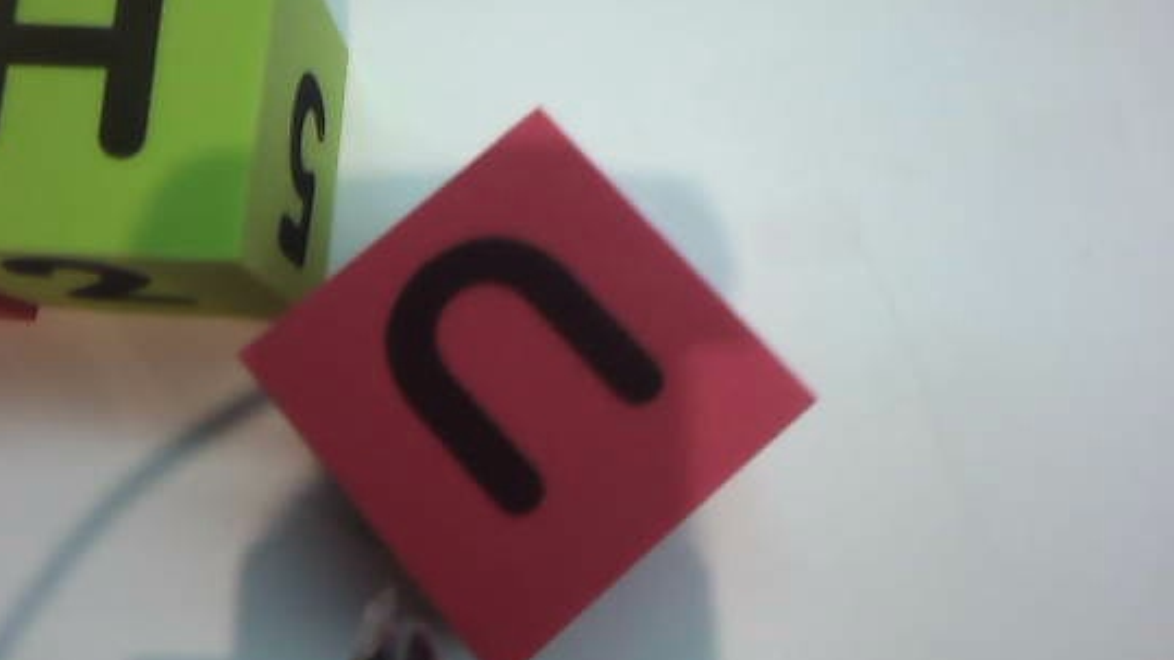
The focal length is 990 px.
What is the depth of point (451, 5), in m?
0.181
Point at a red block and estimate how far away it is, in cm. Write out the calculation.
Position in the image: (523, 384)
Endpoints: (383, 237), (658, 541)
Size in pixels = √((658 - 383)² + (541 - 237)²) = 410 px
Actual size ≈ 4.9 cm
Depth = focal length · actual size / size in pixels = 990 · 4.9 / 410 = 11.8 cm
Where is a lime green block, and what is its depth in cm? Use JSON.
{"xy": [112, 123], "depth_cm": 12.5}
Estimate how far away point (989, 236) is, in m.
0.168
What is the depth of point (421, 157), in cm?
17.5
